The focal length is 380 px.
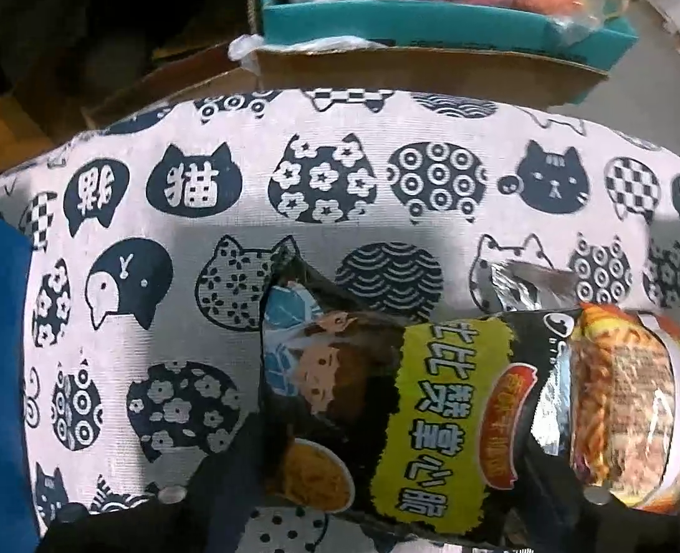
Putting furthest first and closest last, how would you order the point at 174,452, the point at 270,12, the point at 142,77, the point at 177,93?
the point at 142,77, the point at 177,93, the point at 270,12, the point at 174,452

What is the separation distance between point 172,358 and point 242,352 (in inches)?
1.01

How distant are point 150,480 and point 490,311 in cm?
14.3

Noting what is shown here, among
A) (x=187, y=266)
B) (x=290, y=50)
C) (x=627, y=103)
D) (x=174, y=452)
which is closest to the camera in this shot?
(x=174, y=452)

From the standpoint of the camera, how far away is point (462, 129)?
14.9 centimetres

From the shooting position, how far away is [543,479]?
0.231ft

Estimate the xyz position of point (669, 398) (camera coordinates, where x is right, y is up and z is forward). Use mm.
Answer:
(126, -44, 101)

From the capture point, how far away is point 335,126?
0.15 meters

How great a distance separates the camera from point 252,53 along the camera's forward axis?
26.2 cm

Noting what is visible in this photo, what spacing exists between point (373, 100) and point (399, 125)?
0.053ft

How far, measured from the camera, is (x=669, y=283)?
0.15m

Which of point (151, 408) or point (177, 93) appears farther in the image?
point (177, 93)

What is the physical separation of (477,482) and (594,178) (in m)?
0.15

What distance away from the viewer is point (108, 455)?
0.11 metres

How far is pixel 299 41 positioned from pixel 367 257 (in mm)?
207

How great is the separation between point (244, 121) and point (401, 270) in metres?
0.09

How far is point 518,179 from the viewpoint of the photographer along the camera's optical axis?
14.9cm

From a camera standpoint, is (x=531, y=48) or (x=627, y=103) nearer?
(x=531, y=48)

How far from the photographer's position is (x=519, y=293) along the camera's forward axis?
13.7 cm

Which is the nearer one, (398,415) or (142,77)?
(398,415)

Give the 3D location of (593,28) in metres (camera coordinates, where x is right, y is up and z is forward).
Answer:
(0.209, 0.226, 0.226)

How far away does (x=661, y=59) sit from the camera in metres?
0.79

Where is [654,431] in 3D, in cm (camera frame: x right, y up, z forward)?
(11.7, -5.6, 9.8)
